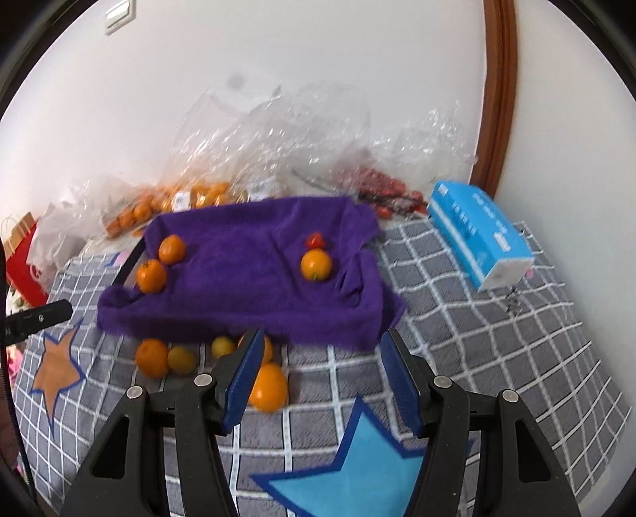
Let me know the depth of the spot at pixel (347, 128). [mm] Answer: Looks like 416 mm.
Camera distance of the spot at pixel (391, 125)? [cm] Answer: It's 41.4 cm away.
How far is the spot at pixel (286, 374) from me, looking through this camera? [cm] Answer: Looks like 20.0 cm.
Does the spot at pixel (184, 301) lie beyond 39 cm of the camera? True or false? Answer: false
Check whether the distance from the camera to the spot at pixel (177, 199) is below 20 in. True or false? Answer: true
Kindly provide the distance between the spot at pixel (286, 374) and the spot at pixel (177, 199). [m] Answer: It's about 0.383 m.
